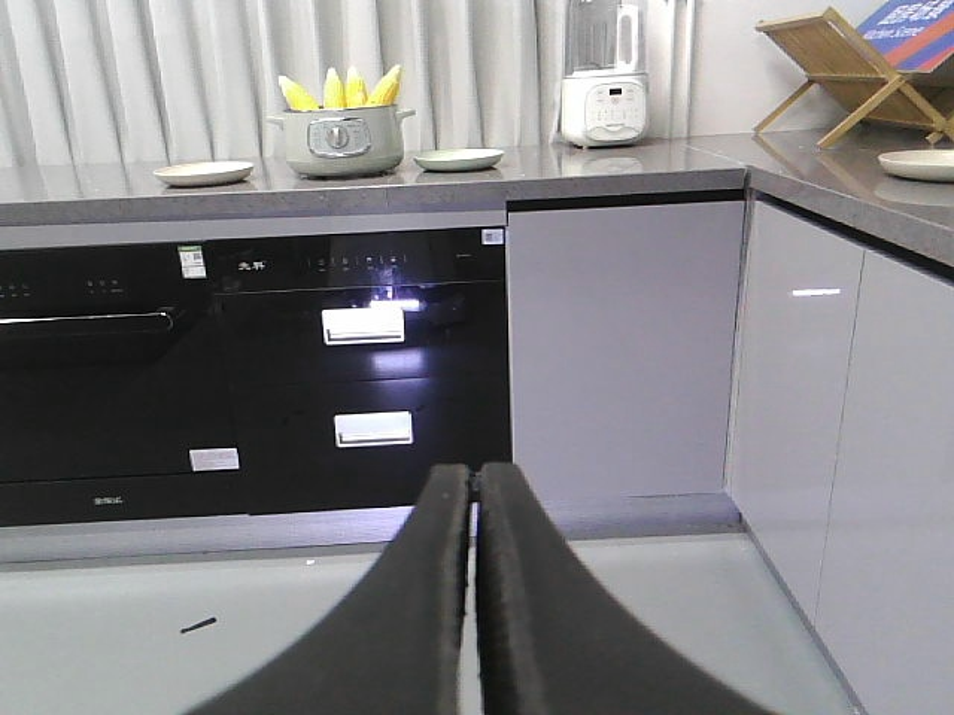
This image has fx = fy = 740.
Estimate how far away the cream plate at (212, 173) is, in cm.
144.9
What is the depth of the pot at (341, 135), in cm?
141.2
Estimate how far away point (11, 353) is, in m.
1.49
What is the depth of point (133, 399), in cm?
153.7
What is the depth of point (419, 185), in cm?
139.6
